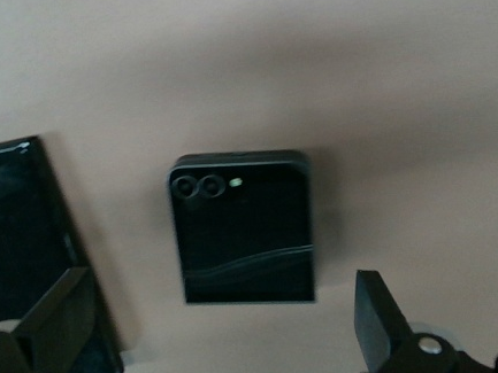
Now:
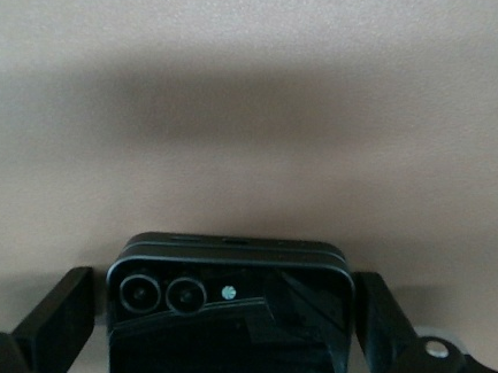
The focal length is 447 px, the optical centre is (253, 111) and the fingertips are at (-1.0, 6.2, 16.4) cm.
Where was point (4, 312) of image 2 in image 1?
[113, 210]
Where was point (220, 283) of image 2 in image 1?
[231, 177]
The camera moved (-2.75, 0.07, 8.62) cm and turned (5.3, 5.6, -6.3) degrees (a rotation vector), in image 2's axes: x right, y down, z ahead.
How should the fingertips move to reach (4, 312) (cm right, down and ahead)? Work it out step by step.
In image 1: (113, 210)
Lens distortion: small
Corrected for the turn = (113, 210) rotated by (-5.3, -5.6, 6.3) degrees = (46, 239)
Parallax in y = 239 − 312 = -73 px
Pixels from centre = 239 − 111 = 128 px
Depth = (focal length × move down − pixels from centre × move ahead) ÷ parallax = (447 × 0.07 − 128 × 8.62) ÷ (-73) = (31.29 − 1103.36) ÷ (-73) = -1072.07 ÷ (-73) = 14.7 cm
Right of the camera = (x − centre x) × depth ÷ focal length = (4 − 253) × 14.7 ÷ 447 = -8.2 cm
Down from the camera = (y − centre y) × depth ÷ focal length = (312 − 111) × 14.7 ÷ 447 = 6.6 cm
Offset = (right, down, depth) − fingertips = (-8.2, 6.6, 14.7) − (-1.0, 6.2, 16.4) = (-7.2, 0.4, -1.7) cm
If I closed now, would that point be between the fingertips? no
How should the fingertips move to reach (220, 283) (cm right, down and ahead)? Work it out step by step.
In image 1: (231, 177)
Lens distortion: small
Corrected for the turn = (231, 177) rotated by (-5.3, -5.6, 6.3) degrees = (176, 215)
Parallax in y = 215 − 283 = -68 px
Pixels from centre = 215 − 111 = 104 px
Depth = (focal length × move down − pixels from centre × move ahead) ÷ parallax = (447 × 0.07 − 104 × 8.62) ÷ (-68) = (31.29 − 896.48) ÷ (-68) = -865.19 ÷ (-68) = 12.7 cm
Right of the camera = (x − centre x) × depth ÷ focal length = (220 − 253) × 12.7 ÷ 447 = -0.9 cm
Down from the camera = (y − centre y) × depth ÷ focal length = (283 − 111) × 12.7 ÷ 447 = 4.9 cm
Offset = (right, down, depth) − fingertips = (-0.9, 4.9, 12.7) − (-1.0, 6.2, 16.4) = (0.1, -1.3, -3.7) cm
If I closed now, would that point be between the fingertips? maybe
